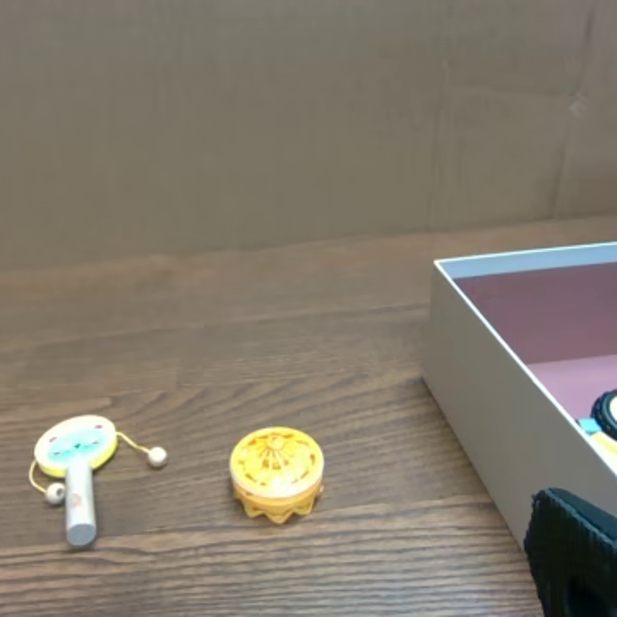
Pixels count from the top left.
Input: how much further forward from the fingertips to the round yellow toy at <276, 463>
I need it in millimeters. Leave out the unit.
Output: 166
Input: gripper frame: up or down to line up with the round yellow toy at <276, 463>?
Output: down
